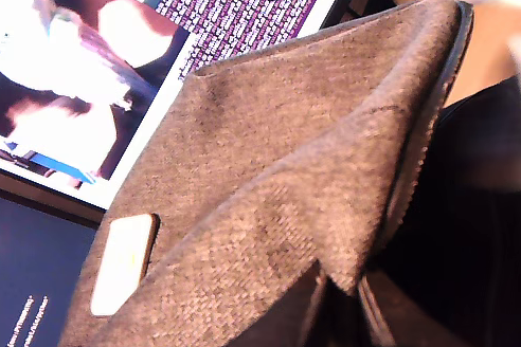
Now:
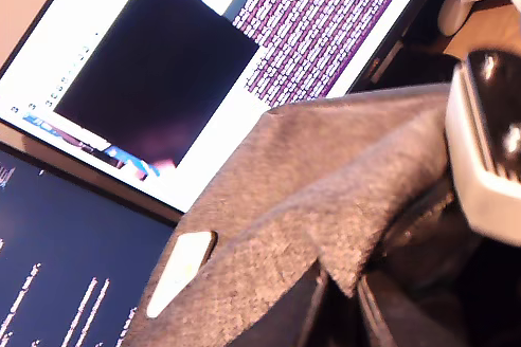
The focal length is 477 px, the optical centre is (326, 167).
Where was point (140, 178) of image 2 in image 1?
[74, 186]
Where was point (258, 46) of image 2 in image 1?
[188, 32]
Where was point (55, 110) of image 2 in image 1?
out of view
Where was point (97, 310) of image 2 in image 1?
[37, 331]
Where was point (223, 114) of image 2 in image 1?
[160, 110]
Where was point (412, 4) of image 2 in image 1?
out of view
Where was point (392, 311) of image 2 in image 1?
on the gripper
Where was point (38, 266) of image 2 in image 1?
out of view
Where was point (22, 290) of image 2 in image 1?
out of view
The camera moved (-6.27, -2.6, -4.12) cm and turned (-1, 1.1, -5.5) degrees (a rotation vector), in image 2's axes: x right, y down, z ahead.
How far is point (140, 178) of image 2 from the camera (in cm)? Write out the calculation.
In image 1: (74, 186)
Lens distortion: small
Corrected for the turn = (74, 186) rotated by (1, -1.1, 5.5) degrees = (62, 153)
Shift in x = 62 - 140 = -78 px
Pixels from centre = 62 - 326 = -264 px
Depth = (focal length * move right - pixels from centre * move ahead) / shift = (477 * (-6.27) - (-264) * (-4.12)) / (-78) = (-2990.79 - 1087.68) / (-78) = -4078.47 / (-78) = 52.3 cm
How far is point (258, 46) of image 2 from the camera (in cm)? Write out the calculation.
In image 1: (188, 32)
Lens distortion: small
Corrected for the turn = (188, 32) rotated by (1, -1.1, 5.5) degrees = (191, 9)
Shift in x = 191 - 258 = -67 px
Pixels from centre = 191 - 326 = -135 px
Depth = (focal length * move right - pixels from centre * move ahead) / shift = (477 * (-6.27) - (-135) * (-4.12)) / (-67) = (-2990.79 - 556.2) / (-67) = -3546.99 / (-67) = 52.9 cm
